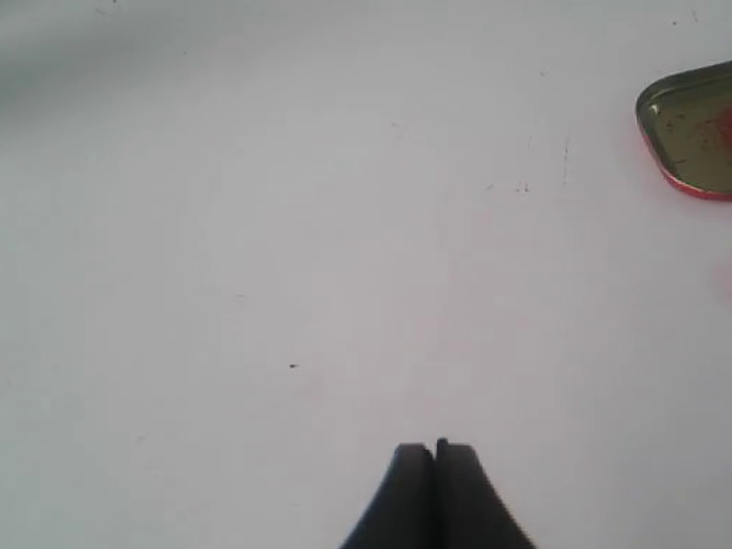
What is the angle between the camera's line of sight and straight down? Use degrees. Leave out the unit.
41
